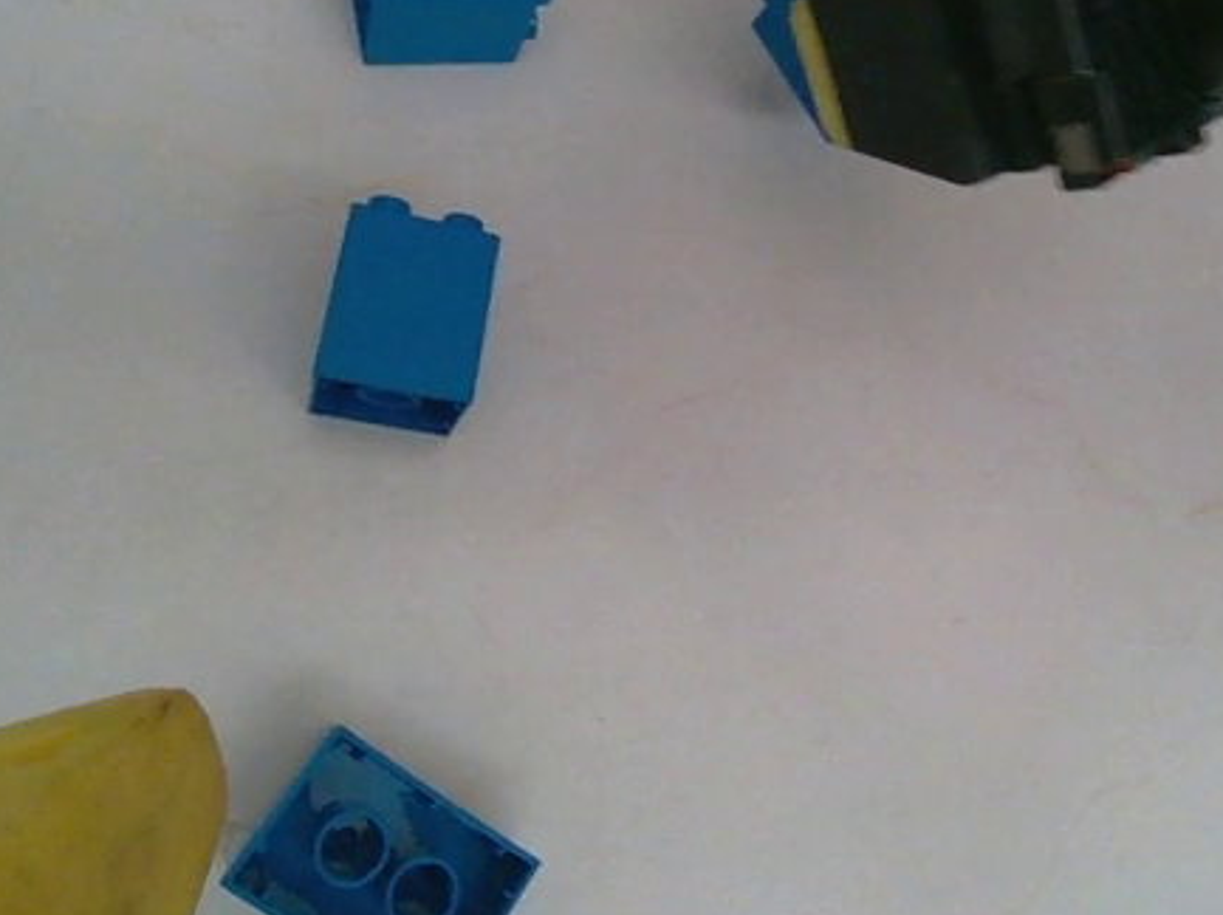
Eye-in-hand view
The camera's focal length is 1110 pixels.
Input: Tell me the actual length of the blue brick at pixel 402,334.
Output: 4.7 centimeters
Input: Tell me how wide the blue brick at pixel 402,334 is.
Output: 3.1 centimeters
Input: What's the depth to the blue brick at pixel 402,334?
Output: 22.4 centimeters
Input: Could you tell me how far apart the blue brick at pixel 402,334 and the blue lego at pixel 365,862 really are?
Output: 10.0 centimeters
